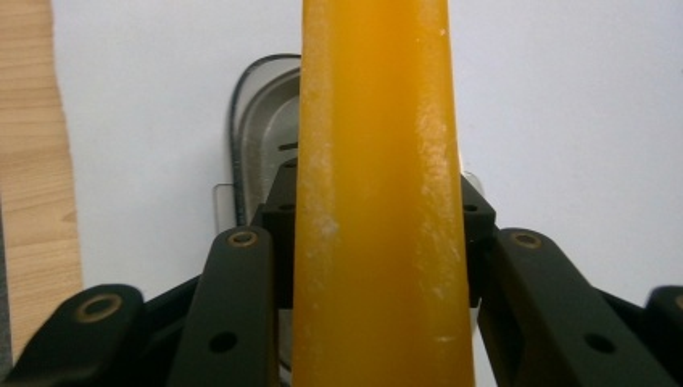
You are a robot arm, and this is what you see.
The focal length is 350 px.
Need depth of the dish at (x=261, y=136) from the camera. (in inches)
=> 5.8
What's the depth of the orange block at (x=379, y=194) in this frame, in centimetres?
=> 7.3
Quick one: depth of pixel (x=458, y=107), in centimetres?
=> 19.2
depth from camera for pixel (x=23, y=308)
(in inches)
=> 6.5
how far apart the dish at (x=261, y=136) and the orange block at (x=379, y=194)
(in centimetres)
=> 9.0
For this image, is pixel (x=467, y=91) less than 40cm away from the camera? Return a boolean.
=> True
